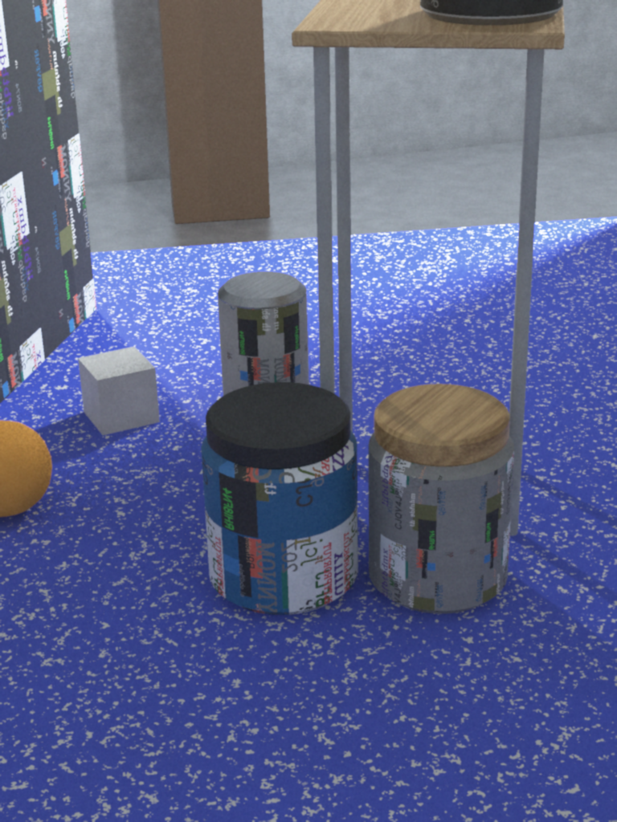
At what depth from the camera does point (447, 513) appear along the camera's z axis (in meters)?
0.69

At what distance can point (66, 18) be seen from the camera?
101.4cm

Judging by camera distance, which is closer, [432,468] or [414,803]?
[414,803]

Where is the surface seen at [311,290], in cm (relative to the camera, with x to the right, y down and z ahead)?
(0.2, -10.3, 115.0)

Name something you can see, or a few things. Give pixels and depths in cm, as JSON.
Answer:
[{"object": "jar", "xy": [280, 497], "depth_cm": 68.4}]

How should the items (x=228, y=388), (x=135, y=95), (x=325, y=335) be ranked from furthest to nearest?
1. (x=135, y=95)
2. (x=228, y=388)
3. (x=325, y=335)

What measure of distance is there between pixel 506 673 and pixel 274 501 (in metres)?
0.14

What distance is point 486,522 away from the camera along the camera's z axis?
2.285 feet

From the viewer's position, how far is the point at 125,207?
377.3cm

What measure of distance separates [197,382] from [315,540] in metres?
0.32

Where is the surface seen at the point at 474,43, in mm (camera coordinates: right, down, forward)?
(82, -181, 663)

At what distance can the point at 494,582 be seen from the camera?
0.72 m

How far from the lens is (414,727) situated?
0.64 meters

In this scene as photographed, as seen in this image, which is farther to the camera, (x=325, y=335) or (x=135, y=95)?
(x=135, y=95)

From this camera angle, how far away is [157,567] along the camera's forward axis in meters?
0.77

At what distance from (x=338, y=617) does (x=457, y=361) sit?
0.34m

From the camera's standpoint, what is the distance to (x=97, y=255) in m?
1.24

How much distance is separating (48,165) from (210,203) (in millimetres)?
2635
